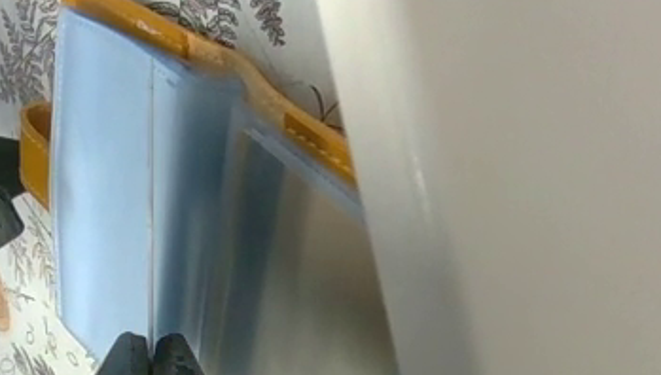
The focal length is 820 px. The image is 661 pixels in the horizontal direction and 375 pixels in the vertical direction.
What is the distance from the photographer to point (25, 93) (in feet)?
0.849

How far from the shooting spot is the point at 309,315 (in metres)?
0.158

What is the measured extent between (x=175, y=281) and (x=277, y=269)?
3.1cm

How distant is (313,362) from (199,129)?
0.169ft

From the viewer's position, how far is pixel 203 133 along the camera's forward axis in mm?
166

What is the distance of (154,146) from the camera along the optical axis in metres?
0.174

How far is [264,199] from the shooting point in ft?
0.528

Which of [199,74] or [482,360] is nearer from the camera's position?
[482,360]

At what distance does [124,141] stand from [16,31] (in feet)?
0.332

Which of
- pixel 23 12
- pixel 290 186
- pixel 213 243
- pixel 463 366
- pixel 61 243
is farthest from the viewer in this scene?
pixel 23 12

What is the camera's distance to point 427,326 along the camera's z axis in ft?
0.195

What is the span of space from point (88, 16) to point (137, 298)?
0.225 feet

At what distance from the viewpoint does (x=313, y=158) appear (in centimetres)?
15.1

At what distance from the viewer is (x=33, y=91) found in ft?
0.830

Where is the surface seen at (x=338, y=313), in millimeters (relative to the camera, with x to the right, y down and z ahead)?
(1, 23, 152)

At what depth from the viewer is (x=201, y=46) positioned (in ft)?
0.572

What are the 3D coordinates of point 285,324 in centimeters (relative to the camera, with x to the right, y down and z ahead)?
(-0.9, 2.7, 16.4)

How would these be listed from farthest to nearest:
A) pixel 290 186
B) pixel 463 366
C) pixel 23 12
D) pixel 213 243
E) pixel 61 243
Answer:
pixel 23 12
pixel 61 243
pixel 213 243
pixel 290 186
pixel 463 366

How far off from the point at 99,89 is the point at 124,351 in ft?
0.254

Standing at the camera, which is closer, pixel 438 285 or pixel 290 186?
pixel 438 285

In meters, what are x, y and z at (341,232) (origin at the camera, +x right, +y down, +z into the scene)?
(0.002, 0.008, 0.148)

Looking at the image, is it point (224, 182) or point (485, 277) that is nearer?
point (485, 277)
